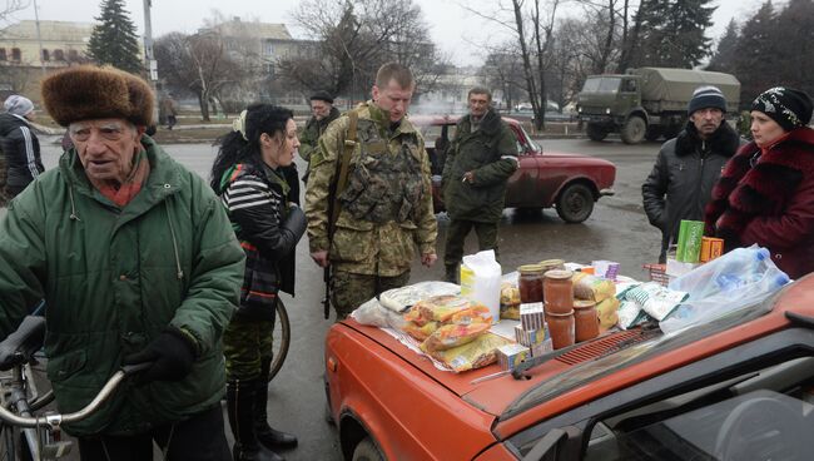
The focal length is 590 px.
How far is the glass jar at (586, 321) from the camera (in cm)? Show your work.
Edges: (585, 300), (587, 340)
Physical size ~ 15.2 cm
Apparent size = sqrt((587 - 585)**2 + (340 - 300)**2) = 40 px
Depth = focal length * physical size / apparent size = 590 * 15.2 / 40 = 224.2 cm
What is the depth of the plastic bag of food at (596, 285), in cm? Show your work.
Edges: (573, 284), (615, 291)
Physical size ~ 17.4 cm
Apparent size = sqrt((615 - 573)**2 + (291 - 284)**2) = 43 px
Depth = focal length * physical size / apparent size = 590 * 17.4 / 43 = 238.7 cm
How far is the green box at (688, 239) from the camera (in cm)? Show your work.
Edges: (692, 220), (686, 263)
Physical size ~ 20.7 cm
Apparent size = sqrt((692 - 686)**2 + (263 - 220)**2) = 43 px
Depth = focal length * physical size / apparent size = 590 * 20.7 / 43 = 284.0 cm
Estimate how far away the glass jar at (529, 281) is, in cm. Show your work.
Edges: (531, 264), (531, 302)
Physical size ~ 16.0 cm
Apparent size = 302 - 264 = 38 px
Depth = focal length * physical size / apparent size = 590 * 16.0 / 38 = 248.4 cm
